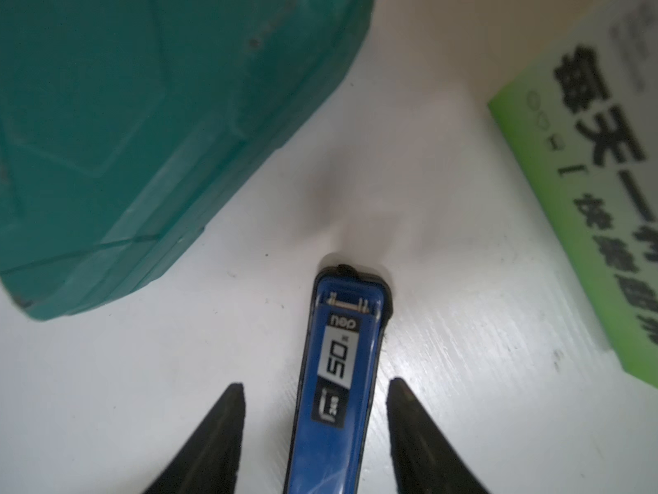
1. Range to the surface at [501, 256]?
[A] 0.131 m
[B] 0.199 m
[A] 0.131 m
2. Which of the surface at [541, 337] and the surface at [612, 119] is the camera farther from?
[A] the surface at [612, 119]
[B] the surface at [541, 337]
[B] the surface at [541, 337]
3. Tell me if the surface at [124, 246] is farther away than the surface at [383, 135].
[A] Yes
[B] No
[B] No
